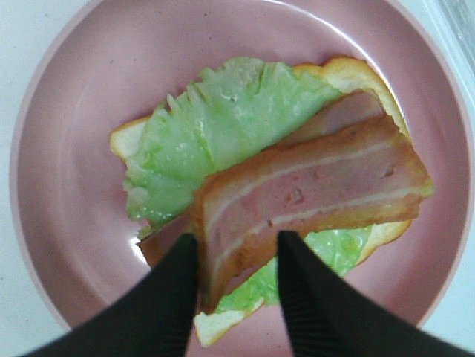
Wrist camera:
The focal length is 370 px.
Q: Robot, is the bacon strip located at (357, 176) under 3.2 centimeters from your finger tips?
A: no
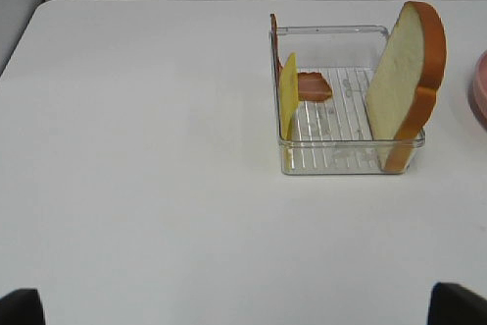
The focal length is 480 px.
Q: Robot, is the bread located at (404, 86) under 75 centimeters from your finger tips?
A: yes
